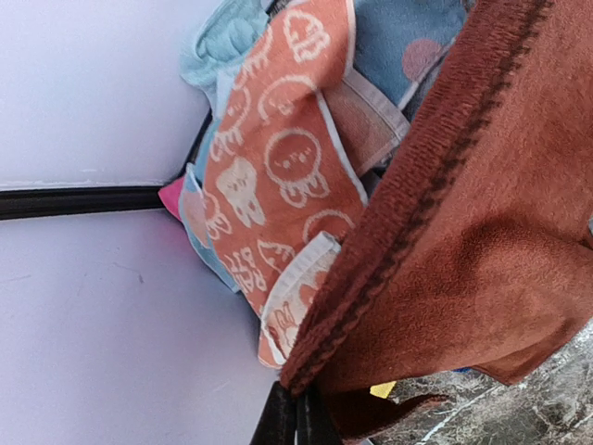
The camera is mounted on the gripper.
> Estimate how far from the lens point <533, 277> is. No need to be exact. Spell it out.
fourteen centimetres
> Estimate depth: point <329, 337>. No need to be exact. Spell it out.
nine centimetres
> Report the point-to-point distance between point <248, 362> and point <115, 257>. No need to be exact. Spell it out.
twenty-three centimetres
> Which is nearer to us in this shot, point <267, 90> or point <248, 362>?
point <267, 90>
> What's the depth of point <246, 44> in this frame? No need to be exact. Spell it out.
thirty-six centimetres
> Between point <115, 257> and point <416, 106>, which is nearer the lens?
point <416, 106>
